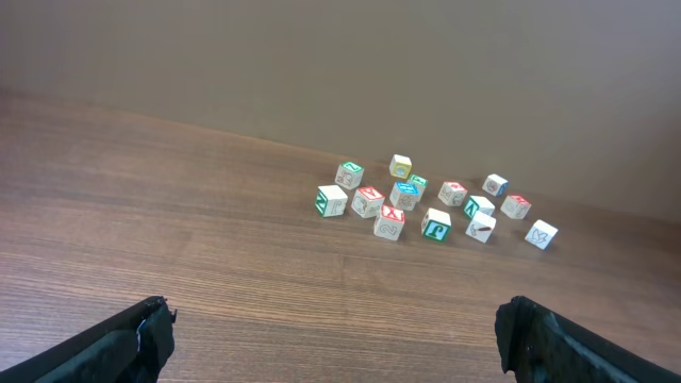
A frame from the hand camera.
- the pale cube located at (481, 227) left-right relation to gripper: right
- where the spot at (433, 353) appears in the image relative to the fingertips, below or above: below
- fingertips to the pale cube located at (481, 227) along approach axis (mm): 340
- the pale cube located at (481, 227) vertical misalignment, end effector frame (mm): down: 183
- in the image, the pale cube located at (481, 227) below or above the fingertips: above
